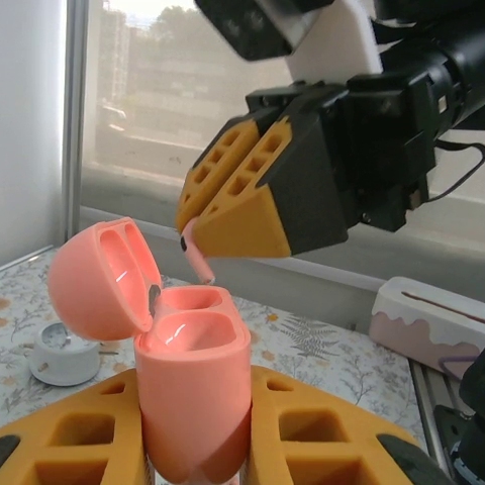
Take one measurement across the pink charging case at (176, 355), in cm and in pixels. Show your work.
True span ≈ 4.9 cm
Edges: (94, 226), (243, 461)
Apparent span = √((243 - 94)² + (461 - 226)²) = 278 px
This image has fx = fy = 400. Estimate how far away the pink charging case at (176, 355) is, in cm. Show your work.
Depth = focal length · true span / apparent span = 400 · 4.9 / 278 = 7.1 cm
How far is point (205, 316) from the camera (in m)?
0.072
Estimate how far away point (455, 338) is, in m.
0.583
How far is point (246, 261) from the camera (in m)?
0.856
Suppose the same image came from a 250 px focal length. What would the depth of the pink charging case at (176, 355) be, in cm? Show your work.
Depth = focal length · true span / apparent span = 250 · 4.9 / 278 = 4.4 cm
